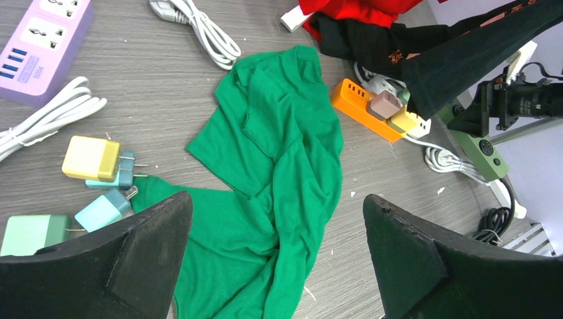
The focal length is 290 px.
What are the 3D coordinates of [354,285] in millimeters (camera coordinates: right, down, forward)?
(110, 187, 431)

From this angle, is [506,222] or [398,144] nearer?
[398,144]

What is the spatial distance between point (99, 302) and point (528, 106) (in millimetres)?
614

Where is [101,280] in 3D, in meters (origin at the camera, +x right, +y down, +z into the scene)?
(-0.046, 0.030, 0.073)

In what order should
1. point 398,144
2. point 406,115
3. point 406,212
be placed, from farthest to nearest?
point 398,144
point 406,115
point 406,212

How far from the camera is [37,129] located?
28.2cm

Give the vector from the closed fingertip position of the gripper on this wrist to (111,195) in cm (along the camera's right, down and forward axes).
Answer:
(-17.2, 1.7, 14.3)

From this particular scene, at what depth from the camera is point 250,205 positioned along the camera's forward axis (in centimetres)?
37.3

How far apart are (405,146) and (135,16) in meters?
0.526

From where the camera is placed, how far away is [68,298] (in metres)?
0.063

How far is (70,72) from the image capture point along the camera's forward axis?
0.346 metres

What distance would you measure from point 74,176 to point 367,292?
41.6 centimetres

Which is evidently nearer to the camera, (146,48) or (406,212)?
(406,212)

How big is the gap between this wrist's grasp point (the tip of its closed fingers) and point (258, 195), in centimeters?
24.8

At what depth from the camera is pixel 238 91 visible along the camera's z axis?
16.97 inches

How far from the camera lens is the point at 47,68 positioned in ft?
0.994

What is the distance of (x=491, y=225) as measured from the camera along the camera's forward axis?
1.988 ft

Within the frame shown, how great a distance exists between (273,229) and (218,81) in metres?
0.235

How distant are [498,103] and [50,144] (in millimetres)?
662

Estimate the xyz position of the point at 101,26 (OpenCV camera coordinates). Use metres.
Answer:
(-0.241, -0.182, 0.382)

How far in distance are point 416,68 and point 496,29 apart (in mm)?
88

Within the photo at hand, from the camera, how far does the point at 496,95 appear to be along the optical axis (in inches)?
19.19

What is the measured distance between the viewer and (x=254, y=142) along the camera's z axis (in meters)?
0.421

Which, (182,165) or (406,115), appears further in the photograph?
(406,115)

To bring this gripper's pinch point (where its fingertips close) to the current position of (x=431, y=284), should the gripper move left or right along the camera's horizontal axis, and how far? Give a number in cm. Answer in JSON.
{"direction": "right", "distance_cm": 4.5}

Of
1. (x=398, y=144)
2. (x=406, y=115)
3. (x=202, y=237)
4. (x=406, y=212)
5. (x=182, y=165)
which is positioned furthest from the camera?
(x=398, y=144)

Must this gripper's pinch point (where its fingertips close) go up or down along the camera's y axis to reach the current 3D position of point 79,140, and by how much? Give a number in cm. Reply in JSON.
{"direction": "up", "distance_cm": 3.9}
